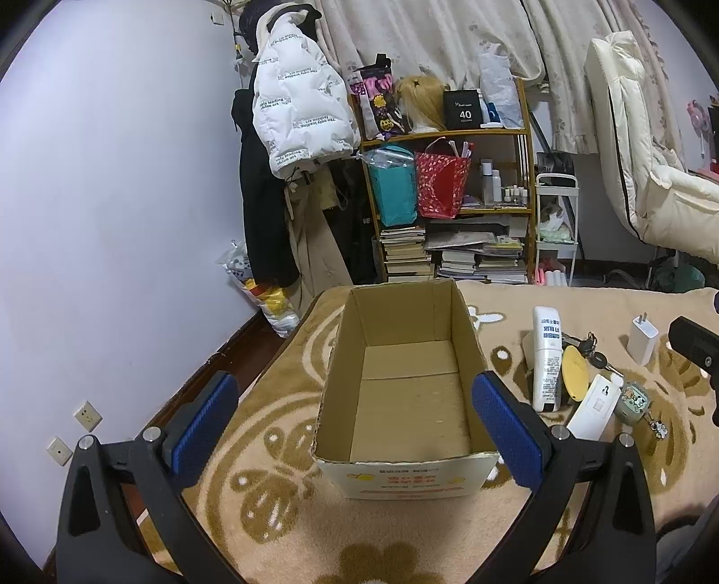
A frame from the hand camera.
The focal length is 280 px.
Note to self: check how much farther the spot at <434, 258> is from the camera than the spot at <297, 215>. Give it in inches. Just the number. 6.7
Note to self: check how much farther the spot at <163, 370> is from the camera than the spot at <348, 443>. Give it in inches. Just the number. 22.9
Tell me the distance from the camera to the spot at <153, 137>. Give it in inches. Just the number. 28.5
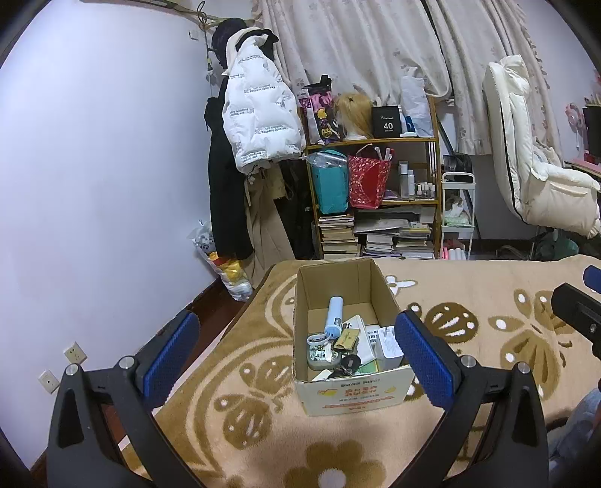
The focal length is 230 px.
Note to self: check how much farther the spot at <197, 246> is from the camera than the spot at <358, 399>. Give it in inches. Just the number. 34.7
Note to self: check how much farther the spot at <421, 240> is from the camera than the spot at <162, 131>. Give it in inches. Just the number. 9.0
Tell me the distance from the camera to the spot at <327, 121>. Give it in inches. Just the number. 40.4
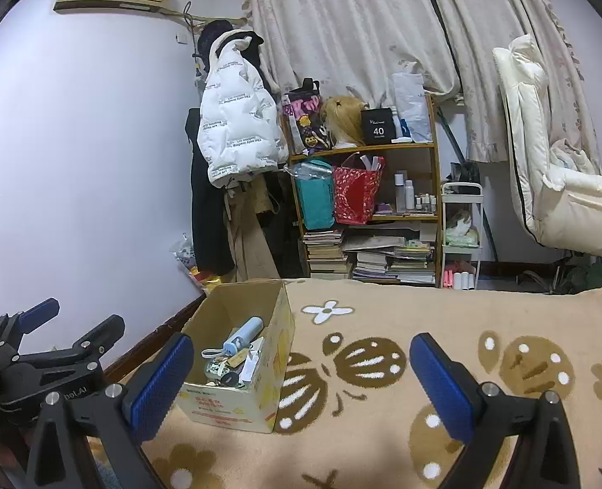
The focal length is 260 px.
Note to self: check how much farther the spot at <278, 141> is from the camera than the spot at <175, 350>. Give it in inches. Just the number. 37.3
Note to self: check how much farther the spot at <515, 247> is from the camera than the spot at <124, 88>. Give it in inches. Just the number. 7.5
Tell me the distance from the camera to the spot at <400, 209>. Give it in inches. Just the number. 45.8
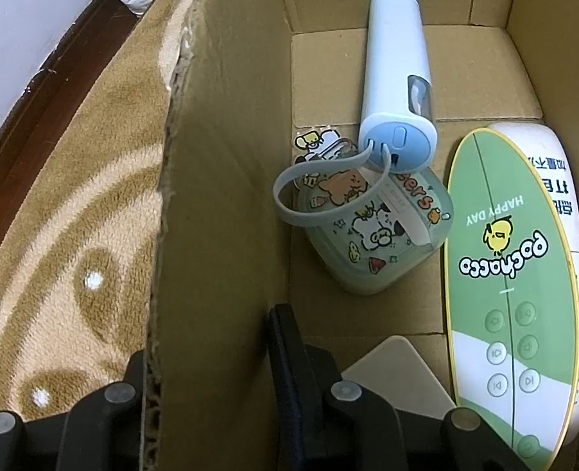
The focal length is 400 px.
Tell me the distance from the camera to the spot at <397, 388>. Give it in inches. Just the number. 4.8
